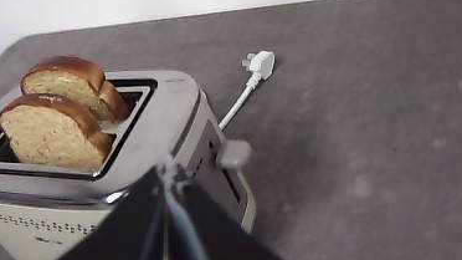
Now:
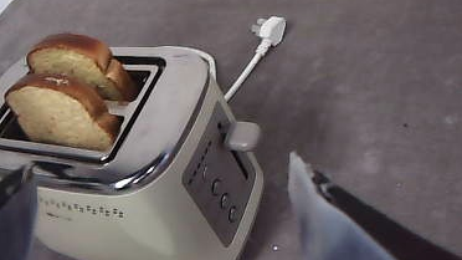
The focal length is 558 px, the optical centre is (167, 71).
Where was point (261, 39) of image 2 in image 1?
[251, 73]
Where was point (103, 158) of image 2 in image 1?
[95, 175]
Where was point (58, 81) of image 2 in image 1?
[52, 99]
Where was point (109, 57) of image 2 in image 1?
[102, 79]
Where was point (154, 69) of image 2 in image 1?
[146, 89]
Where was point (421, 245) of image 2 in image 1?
on the gripper
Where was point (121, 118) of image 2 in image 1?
[113, 136]
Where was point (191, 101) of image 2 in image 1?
[183, 117]
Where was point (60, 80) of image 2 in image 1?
[53, 98]
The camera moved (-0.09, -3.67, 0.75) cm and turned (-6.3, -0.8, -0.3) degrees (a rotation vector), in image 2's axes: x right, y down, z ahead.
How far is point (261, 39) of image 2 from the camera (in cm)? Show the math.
Match in image 1: (251, 73)
Lens distortion: small
Corrected for the turn = (251, 73) rotated by (6.3, 0.8, 0.3) degrees = (260, 12)
Parallax in y = 12 - 39 = -27 px
Pixels from centre = 12 - 71 = -59 px
Depth = (focal length * move down - pixels from centre * move ahead) / parallax = (558 * (-3.67) - (-59) * 0.75) / (-27) = (-2047.86 - (-44.25)) / (-27) = -2003.61 / (-27) = 74.2 cm
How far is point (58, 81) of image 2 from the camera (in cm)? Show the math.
Match in image 1: (52, 99)
Lens distortion: small
Corrected for the turn = (52, 99) rotated by (6.3, 0.8, 0.3) degrees = (60, 37)
Parallax in y = 37 - 81 = -44 px
Pixels from centre = 37 - 71 = -34 px
Depth = (focal length * move down - pixels from centre * move ahead) / parallax = (558 * (-3.67) - (-34) * 0.75) / (-44) = (-2047.86 - (-25.5)) / (-44) = -2022.36 / (-44) = 46.0 cm
